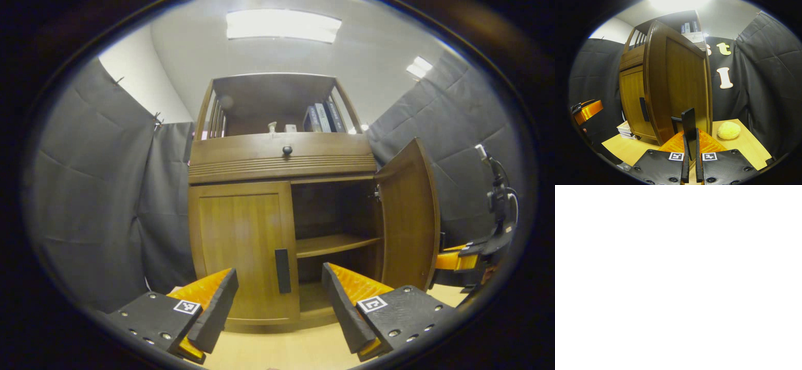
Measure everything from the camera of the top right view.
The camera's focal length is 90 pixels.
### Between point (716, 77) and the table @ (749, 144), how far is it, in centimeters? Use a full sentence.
The straight-line distance between the table @ (749, 144) and point (716, 77) is 102.0 cm.

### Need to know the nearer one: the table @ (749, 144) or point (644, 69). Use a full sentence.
Of the two, the table @ (749, 144) and point (644, 69), the one nearest the camera is point (644, 69).

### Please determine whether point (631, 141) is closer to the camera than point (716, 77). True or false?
True

